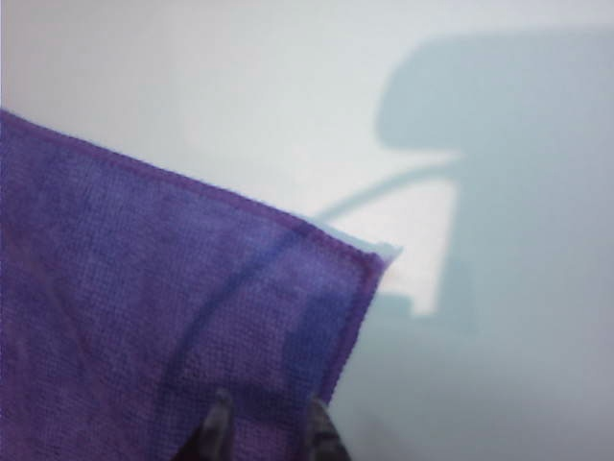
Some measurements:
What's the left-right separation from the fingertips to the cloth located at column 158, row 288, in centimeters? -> 4.1 cm to the left
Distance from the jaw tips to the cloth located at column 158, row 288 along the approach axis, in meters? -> 0.046 m
